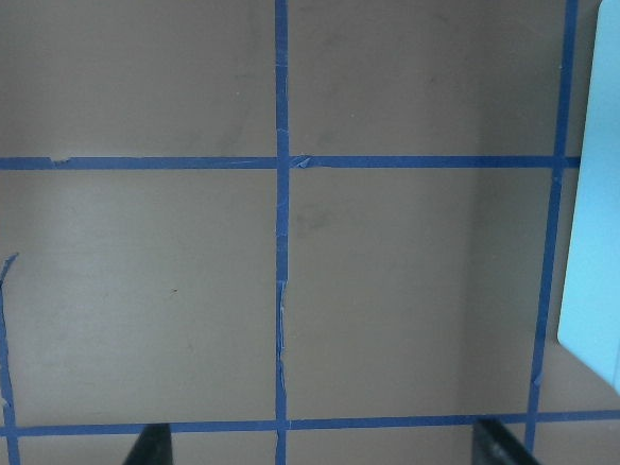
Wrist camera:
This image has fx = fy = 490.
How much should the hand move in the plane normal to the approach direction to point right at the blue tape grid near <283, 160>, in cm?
Move 1.1 centimeters to the left and 10.7 centimeters up.
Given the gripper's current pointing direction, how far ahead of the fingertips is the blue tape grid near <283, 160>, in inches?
10.5 inches ahead.
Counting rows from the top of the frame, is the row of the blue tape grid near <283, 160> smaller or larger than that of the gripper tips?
The row number is smaller for the blue tape grid near <283, 160>.
